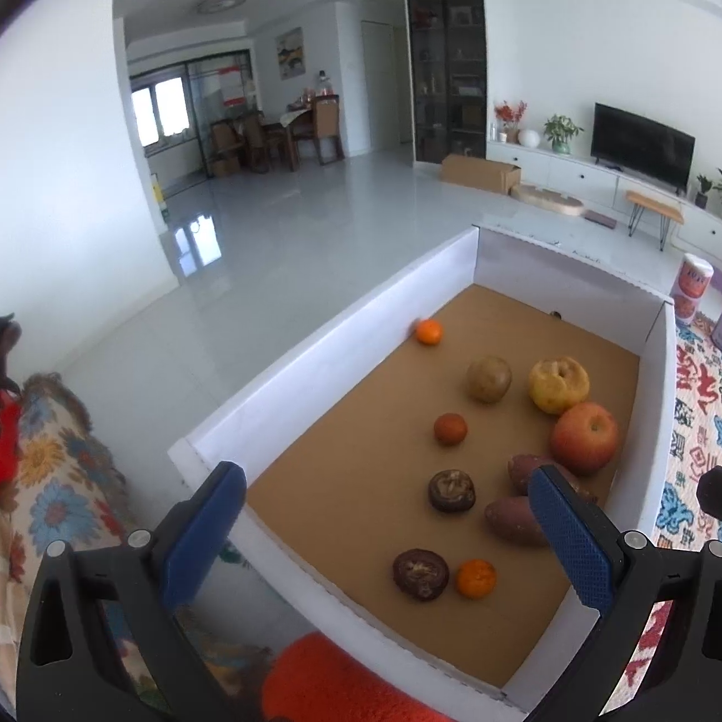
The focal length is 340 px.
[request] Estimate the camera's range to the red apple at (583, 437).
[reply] The red apple at (583, 437) sits about 10.3 inches away.
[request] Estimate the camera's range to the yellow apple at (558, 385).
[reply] The yellow apple at (558, 385) sits about 12.1 inches away.
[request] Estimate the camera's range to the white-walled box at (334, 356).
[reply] The white-walled box at (334, 356) sits about 12.9 inches away.
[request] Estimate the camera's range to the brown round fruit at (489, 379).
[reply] The brown round fruit at (489, 379) sits about 13.2 inches away.
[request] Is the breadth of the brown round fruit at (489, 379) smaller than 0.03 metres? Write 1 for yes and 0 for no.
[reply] 0
